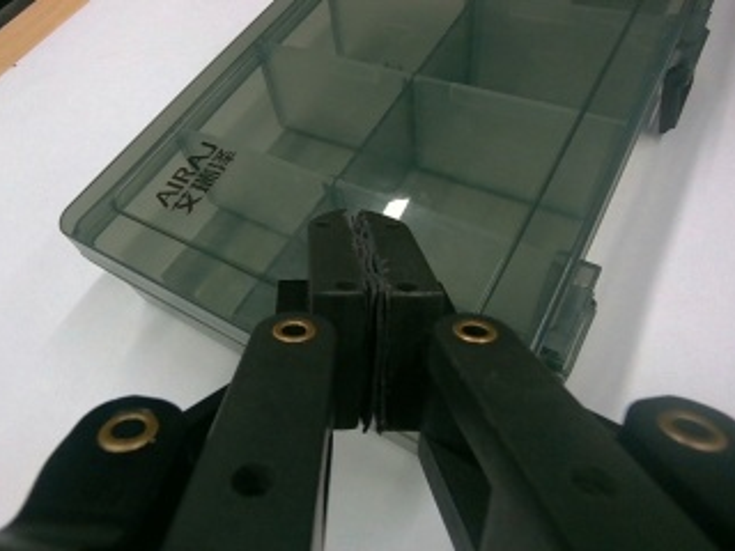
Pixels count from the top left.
From the lens, the spot at pixel (481, 198) is about 18cm away.
From the lens, the box at (474, 127) is about 16cm away.
From the lens, the spot at pixel (187, 269) is about 13cm away.
From the lens, the spot at pixel (31, 58) is about 28cm away.
From the lens, the spot at pixel (72, 522) is about 5cm away.
From the lens, the spot at pixel (171, 58) is about 26cm away.
